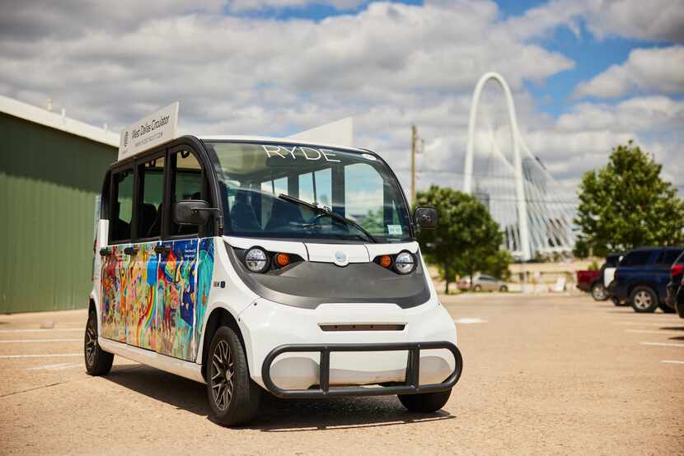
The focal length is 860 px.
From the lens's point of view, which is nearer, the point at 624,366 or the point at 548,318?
the point at 624,366

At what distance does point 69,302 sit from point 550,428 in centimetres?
1965

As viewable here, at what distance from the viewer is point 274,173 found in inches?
274

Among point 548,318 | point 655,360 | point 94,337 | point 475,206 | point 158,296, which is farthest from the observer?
point 475,206

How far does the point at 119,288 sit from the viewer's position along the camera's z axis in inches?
341

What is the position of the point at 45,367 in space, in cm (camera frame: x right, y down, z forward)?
(-346, 163, 1009)

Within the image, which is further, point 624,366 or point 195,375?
point 624,366

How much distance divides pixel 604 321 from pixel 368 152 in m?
14.2

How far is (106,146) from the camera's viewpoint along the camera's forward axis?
2538cm

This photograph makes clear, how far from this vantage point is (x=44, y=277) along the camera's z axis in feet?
74.4

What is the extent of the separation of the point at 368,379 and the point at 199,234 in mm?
1804

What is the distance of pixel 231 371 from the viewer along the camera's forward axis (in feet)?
20.2

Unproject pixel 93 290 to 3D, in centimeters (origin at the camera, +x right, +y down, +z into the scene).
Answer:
(-279, 71, 968)

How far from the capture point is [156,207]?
7922 millimetres

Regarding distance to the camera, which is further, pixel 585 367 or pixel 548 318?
pixel 548 318

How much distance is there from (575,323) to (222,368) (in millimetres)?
14402

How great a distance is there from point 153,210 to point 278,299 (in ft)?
8.18

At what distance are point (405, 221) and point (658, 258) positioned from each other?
18229 mm

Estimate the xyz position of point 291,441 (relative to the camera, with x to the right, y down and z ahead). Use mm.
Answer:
(-339, 1431, 5773)

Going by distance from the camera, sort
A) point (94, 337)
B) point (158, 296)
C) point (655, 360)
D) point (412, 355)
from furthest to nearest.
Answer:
point (655, 360)
point (94, 337)
point (158, 296)
point (412, 355)

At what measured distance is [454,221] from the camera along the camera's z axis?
56000 mm

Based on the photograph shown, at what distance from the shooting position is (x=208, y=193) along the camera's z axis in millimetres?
6727

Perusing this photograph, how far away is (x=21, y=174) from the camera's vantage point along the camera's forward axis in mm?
21859
